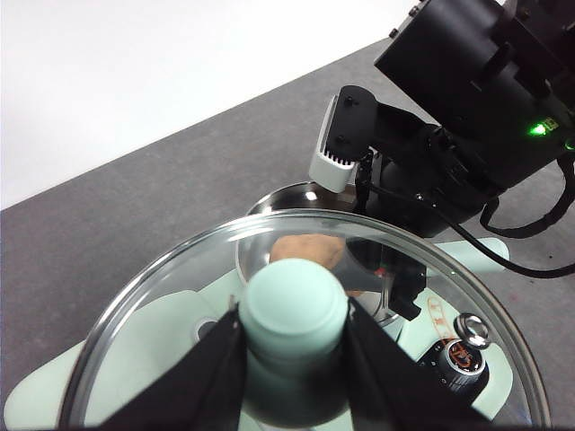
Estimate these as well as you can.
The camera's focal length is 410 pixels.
[INFO] the potato at <310, 250> z-depth: 195 mm.
[INFO] distance from camera to the spot at <70, 58>: 508 mm.
[INFO] the spot at <142, 404> distance from lens: 73 mm.
[INFO] the spot at <265, 351> depth estimate: 102 mm.
[INFO] distance camera to the spot at <39, 401>: 303 mm.
[INFO] the spot at <285, 269> camera distance: 115 mm.
[INFO] the spot at <31, 159> camera range: 546 mm.
[INFO] sensor-to-spot at <242, 145> distance: 649 mm.
